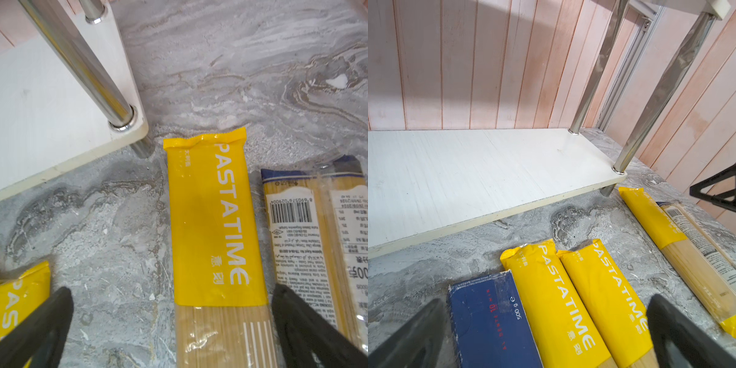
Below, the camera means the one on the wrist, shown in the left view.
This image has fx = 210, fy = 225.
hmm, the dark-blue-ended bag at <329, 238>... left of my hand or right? To reach the dark-blue-ended bag at <329, 238>, the hand has to go right.
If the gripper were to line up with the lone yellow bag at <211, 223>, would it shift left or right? To line up with the lone yellow bag at <211, 223>, the gripper must shift right.
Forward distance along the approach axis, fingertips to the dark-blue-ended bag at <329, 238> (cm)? The along-axis distance from the fingertips to the dark-blue-ended bag at <329, 238> works out to 6.9 cm.
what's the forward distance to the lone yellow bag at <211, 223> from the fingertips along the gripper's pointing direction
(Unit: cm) Moving straight along its axis, the tool tip reaches the level of the lone yellow bag at <211, 223> after 9.4 cm.
